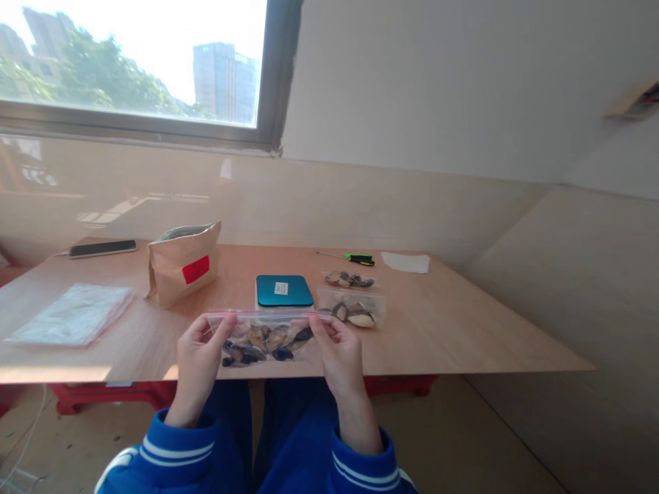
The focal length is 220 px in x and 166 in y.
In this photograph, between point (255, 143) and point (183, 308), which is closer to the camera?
point (183, 308)

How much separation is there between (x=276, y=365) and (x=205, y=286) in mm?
291

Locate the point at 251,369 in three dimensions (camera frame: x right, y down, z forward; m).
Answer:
(-0.127, 0.270, 0.336)

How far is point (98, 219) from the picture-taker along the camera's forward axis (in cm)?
178.9

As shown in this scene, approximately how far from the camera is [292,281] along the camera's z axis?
1.839ft

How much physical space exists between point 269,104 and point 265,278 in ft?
1.837

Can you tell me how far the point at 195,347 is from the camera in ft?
0.725

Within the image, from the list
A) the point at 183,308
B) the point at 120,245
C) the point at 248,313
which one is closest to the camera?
the point at 248,313

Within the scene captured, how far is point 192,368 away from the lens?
20.8cm

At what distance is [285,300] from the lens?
0.484 metres

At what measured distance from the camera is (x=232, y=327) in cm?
25.3

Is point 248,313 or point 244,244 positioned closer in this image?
point 248,313

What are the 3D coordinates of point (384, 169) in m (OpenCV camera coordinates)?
(0.152, -0.307, 0.723)

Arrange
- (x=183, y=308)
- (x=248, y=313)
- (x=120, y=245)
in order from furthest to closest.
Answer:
(x=120, y=245), (x=183, y=308), (x=248, y=313)

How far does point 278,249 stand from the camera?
2.484ft

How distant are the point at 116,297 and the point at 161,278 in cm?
14.2

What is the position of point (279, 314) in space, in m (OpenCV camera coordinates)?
(-0.070, 0.125, 0.297)

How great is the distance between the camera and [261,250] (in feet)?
2.370

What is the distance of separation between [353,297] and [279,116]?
24.08 inches

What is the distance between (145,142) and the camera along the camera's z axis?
0.456 metres

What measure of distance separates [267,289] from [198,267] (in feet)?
0.568

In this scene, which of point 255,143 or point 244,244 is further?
point 244,244

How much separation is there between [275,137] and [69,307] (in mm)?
681
